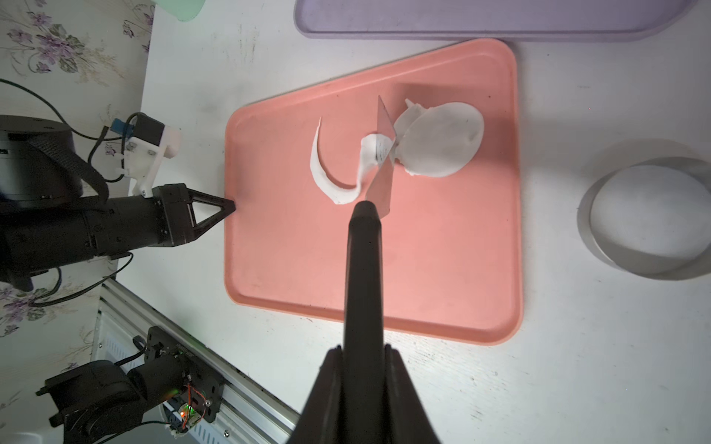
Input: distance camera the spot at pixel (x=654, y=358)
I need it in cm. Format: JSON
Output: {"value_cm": 19.2}
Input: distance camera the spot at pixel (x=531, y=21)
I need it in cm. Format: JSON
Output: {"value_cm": 23.1}
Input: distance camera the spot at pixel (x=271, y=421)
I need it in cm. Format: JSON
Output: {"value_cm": 34.5}
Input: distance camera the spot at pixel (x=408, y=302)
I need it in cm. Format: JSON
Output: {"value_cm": 27.0}
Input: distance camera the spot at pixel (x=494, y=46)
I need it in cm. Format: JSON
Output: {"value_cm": 24.1}
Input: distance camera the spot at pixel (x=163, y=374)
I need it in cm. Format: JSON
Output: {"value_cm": 37.9}
